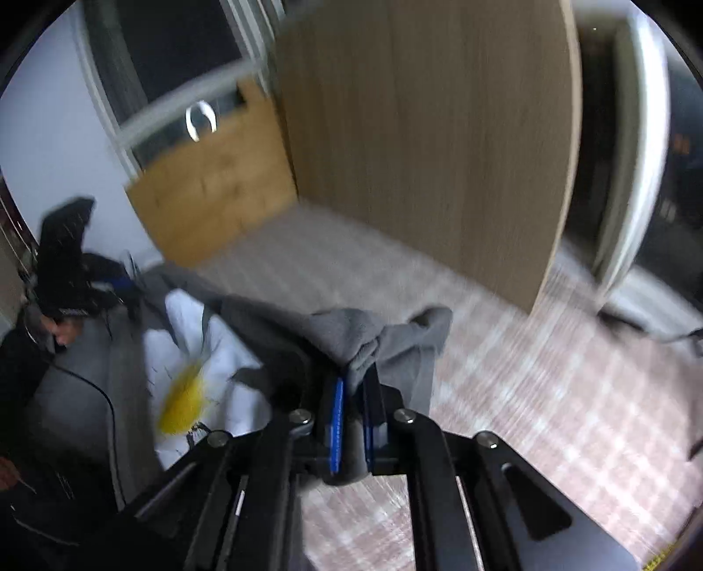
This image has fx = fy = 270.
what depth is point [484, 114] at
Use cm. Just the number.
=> 18.7
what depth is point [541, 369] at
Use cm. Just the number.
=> 24.8
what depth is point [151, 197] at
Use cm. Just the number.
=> 47.3
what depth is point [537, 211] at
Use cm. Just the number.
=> 19.4
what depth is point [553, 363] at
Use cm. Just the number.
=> 24.7
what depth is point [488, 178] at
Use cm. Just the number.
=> 22.2
